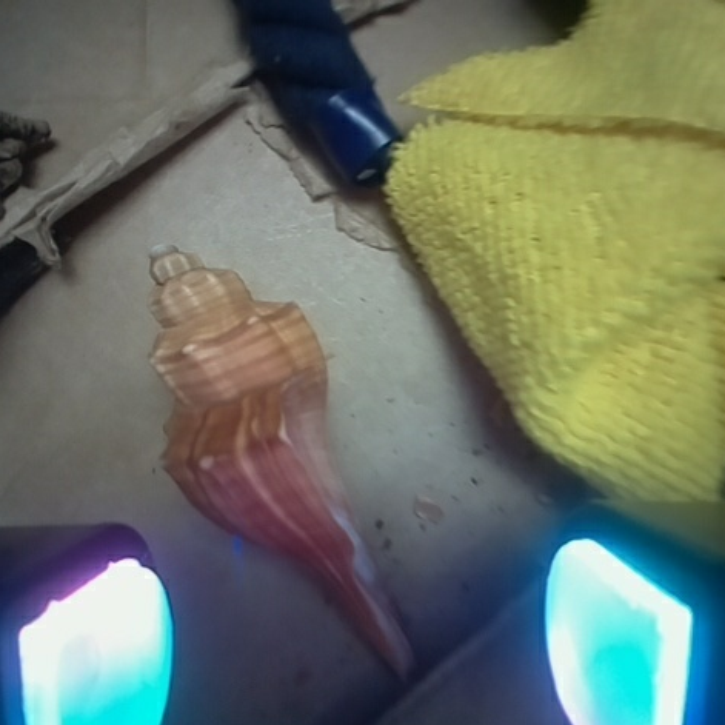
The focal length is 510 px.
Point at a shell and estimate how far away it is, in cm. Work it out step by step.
Location: (239, 360)
Edge pixels: (183, 490), (326, 448)
Size in the image = √((326 - 183)² + (490 - 448)²) = 149 px
Real size ≈ 2.1 cm
Distance = focal length · real size / size in the image = 510 · 2.1 / 149 = 7.2 cm
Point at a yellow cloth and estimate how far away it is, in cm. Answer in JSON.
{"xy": [619, 203], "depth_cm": 6.6}
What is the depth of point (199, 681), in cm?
9.0
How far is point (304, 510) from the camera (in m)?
0.068
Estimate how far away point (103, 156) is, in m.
0.084
